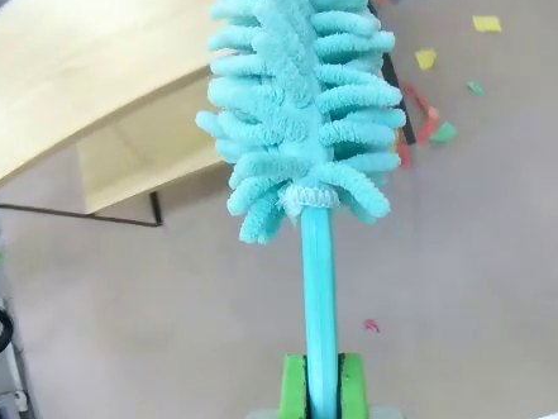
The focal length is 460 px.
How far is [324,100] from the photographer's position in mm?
136

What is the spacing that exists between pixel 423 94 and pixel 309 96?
0.495 meters

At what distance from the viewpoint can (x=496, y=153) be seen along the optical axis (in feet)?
1.778

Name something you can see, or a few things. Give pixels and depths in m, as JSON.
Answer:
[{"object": "teal duster", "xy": [297, 86], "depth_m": 0.135}]

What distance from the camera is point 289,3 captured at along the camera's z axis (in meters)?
0.141

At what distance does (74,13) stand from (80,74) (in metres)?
0.068

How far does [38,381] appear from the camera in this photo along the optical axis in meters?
0.777

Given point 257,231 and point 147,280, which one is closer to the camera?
point 257,231

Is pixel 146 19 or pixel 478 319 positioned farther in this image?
pixel 478 319

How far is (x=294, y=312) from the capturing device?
2.021ft

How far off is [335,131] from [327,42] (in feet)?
0.105

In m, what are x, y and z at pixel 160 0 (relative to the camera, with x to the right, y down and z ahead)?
(-0.091, -0.160, 0.318)

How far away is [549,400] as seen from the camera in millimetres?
485

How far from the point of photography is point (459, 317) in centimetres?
54.0

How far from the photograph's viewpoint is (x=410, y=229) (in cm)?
57.3

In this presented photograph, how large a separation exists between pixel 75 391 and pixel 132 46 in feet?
2.207

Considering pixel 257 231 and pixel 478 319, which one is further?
pixel 478 319

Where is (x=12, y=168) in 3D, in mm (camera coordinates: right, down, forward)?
(-238, -40, 361)
